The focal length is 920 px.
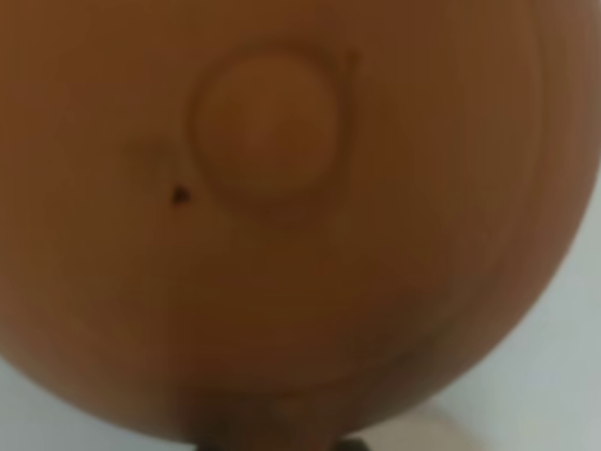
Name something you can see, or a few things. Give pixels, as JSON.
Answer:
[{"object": "brown teapot", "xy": [247, 161]}]

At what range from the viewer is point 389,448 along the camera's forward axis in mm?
306

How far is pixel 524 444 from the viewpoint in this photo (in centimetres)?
33.6

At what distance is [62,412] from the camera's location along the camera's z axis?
245mm

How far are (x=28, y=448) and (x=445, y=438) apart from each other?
0.472 ft

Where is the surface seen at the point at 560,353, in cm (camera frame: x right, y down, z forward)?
(9.0, 4.5, 32.8)

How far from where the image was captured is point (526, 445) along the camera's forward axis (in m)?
0.337

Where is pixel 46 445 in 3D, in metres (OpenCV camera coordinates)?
(-0.069, 0.060, 0.246)

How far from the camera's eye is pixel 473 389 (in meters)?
0.315

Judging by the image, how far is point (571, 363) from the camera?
33.3cm

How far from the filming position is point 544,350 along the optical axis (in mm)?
324

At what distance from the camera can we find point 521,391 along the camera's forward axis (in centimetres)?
32.6
